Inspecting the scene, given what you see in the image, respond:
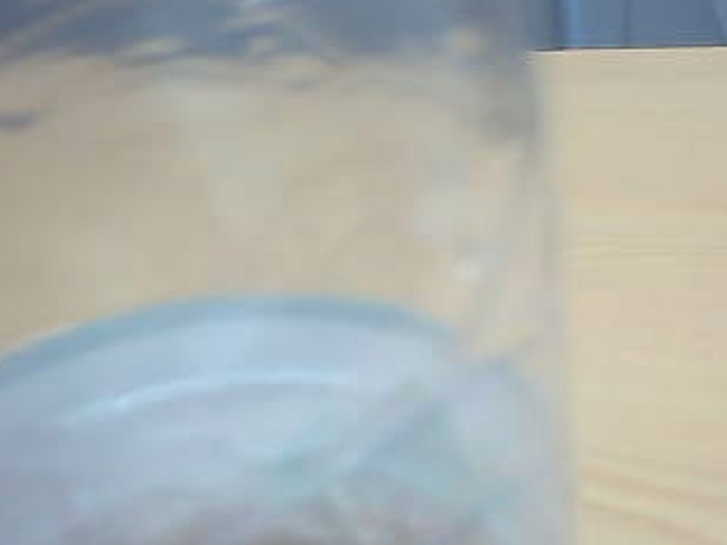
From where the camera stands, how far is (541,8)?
181.0cm

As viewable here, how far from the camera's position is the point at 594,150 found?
0.46m

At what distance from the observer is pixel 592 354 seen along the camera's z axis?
1.045 ft

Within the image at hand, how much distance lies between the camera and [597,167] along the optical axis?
442mm

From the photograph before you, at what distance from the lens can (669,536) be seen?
244mm

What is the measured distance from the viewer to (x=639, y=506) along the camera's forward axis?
0.26 meters

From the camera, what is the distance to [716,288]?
1.117 feet

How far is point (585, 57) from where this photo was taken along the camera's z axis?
573 mm
